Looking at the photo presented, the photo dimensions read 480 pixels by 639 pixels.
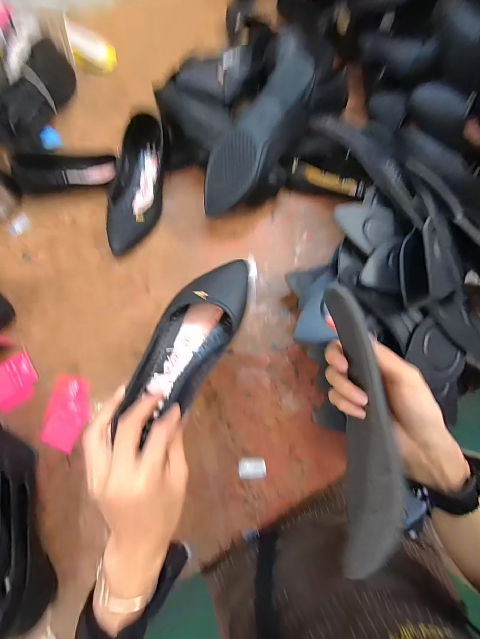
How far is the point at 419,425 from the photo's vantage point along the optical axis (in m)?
0.228

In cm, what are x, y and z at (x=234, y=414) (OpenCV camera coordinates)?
(-0.8, 15.1, 41.2)

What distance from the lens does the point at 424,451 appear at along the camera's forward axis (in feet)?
0.762

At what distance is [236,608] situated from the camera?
0.377 meters

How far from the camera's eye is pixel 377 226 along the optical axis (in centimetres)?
37.4

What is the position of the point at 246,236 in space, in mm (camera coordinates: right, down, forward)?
(12, -152, 480)

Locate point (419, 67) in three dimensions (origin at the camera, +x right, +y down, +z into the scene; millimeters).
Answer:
(311, -438, 462)

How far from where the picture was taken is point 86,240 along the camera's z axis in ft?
1.537

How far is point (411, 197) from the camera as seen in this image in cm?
39.3

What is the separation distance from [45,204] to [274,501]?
646 millimetres

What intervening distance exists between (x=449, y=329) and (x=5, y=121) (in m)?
0.790

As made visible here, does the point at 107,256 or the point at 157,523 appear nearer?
the point at 157,523

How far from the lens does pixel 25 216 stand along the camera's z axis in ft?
1.548

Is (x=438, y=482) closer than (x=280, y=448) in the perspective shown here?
Yes

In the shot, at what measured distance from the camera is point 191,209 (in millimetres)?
486

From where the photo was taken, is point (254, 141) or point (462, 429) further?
point (462, 429)

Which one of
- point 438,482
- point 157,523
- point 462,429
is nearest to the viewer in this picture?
point 157,523

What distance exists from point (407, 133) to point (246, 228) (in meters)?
0.285

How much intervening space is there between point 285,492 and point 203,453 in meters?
0.132

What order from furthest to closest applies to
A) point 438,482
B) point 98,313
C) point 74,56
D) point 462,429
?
1. point 462,429
2. point 74,56
3. point 98,313
4. point 438,482

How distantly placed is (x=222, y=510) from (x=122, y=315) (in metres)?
0.341

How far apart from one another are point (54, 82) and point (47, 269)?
0.408 m

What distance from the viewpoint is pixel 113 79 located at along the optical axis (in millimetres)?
582
